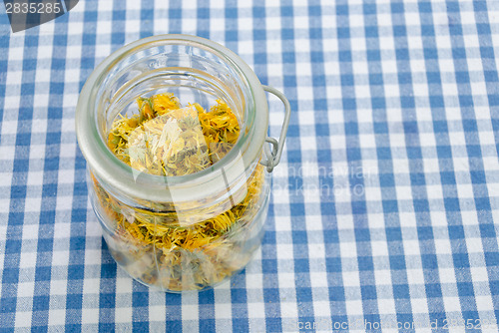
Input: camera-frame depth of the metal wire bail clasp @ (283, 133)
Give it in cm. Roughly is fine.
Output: I'd estimate 46 cm.
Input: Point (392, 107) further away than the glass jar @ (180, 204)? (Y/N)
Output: Y
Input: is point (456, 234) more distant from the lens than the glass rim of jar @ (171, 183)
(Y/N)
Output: Y
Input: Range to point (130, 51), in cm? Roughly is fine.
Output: It's about 43 cm away.
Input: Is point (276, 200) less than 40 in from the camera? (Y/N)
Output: Y
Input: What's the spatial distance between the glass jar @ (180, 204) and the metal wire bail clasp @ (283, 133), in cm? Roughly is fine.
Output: I'd say 7 cm.
